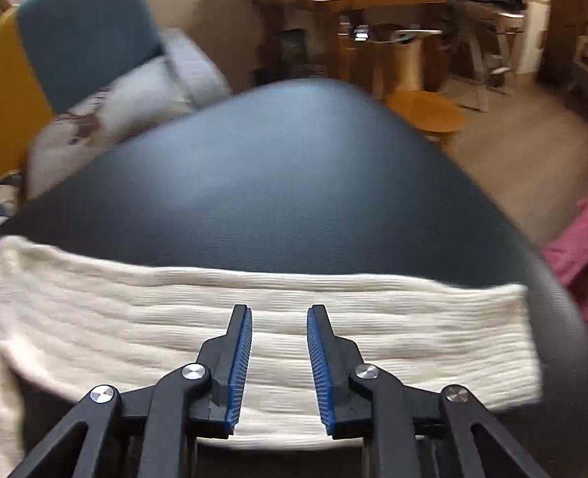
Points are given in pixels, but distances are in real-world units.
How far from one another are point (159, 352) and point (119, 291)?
0.068 m

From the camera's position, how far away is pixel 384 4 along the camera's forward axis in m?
0.623

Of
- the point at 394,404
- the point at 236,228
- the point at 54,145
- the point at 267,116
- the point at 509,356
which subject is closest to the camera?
the point at 394,404

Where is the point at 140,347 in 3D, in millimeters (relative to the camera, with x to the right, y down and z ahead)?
(-108, 78, 186)

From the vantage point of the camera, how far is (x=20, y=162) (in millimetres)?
656

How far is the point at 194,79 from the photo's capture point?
18.01 inches

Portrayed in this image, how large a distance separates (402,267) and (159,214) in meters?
0.218

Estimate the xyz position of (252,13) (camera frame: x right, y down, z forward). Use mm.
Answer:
(-152, -881, 942)

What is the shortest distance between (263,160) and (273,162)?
1.1 cm

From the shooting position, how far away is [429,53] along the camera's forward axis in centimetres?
82.8

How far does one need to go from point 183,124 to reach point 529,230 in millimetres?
1023

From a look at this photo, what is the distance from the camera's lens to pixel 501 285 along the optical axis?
7.33 inches

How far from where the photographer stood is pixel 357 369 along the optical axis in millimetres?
82

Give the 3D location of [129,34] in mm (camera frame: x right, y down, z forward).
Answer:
(-453, -572, 617)

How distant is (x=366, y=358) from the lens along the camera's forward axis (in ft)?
0.564

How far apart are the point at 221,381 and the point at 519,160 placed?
131.2cm

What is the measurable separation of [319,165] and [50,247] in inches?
11.51

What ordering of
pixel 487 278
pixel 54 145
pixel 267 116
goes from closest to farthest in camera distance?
1. pixel 487 278
2. pixel 267 116
3. pixel 54 145

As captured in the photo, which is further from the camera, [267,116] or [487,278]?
[267,116]

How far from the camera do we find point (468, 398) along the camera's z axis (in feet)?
0.214

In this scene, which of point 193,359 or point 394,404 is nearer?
point 394,404

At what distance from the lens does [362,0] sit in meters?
0.595

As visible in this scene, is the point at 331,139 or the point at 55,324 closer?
the point at 55,324
